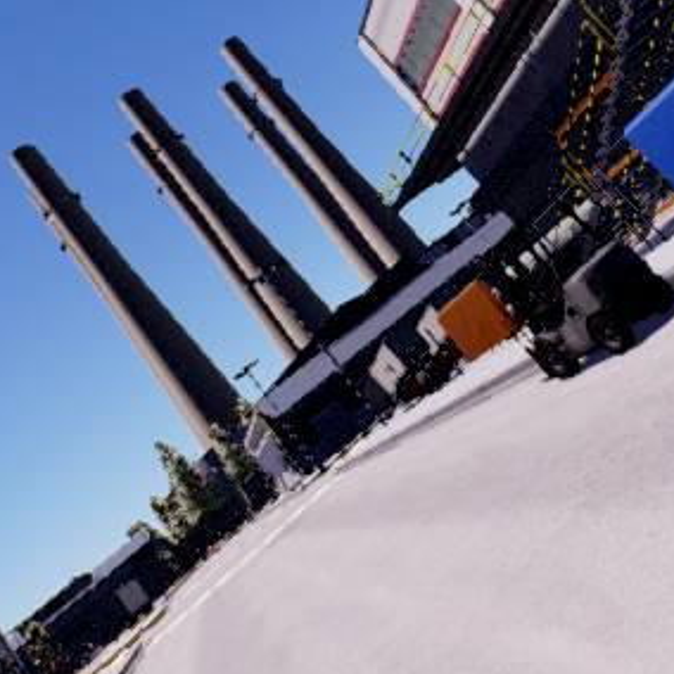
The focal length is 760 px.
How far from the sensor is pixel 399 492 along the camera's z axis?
15550 millimetres

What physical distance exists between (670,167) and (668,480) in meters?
9.86

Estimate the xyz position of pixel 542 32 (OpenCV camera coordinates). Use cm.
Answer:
(731, -1081, 2478)

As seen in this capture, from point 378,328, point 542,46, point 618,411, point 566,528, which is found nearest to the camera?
point 566,528

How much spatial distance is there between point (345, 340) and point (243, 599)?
52.1 m

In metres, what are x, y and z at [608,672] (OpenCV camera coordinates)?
(1.31, 1.53, 3.81)

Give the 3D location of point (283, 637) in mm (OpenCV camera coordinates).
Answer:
(-617, 4030, 11865)

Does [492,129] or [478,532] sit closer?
[478,532]

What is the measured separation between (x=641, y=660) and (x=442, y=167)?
3402 cm

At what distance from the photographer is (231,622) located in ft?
62.3

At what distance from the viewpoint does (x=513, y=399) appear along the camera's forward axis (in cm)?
1418

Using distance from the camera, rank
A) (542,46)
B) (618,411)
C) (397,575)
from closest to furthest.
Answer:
(618,411) < (397,575) < (542,46)

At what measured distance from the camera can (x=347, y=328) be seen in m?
75.4

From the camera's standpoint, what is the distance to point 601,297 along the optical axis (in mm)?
9470

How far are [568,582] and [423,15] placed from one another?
29118 millimetres

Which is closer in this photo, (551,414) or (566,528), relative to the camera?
(566,528)

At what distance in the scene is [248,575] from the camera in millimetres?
27936

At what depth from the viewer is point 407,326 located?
59.8 m

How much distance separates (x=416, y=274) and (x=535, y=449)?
69230mm

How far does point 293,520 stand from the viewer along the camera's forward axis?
35669 mm

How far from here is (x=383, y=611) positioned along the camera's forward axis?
8.43m

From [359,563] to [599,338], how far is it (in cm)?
495

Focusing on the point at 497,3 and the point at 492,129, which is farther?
the point at 492,129
